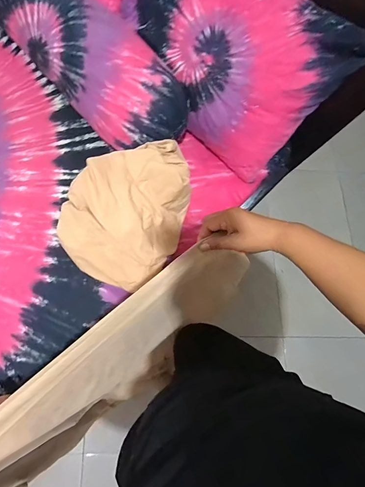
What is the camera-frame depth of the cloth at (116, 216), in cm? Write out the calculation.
Edges: (132, 148), (132, 293)
Real span across the line of sight ≈ 36.2 cm
Span in the image = 293 - 148 = 145 px
Focal length ≈ 300 px
Distance = focal length × real span / span in the image = 300 × 36.2 / 145 = 74.9 cm
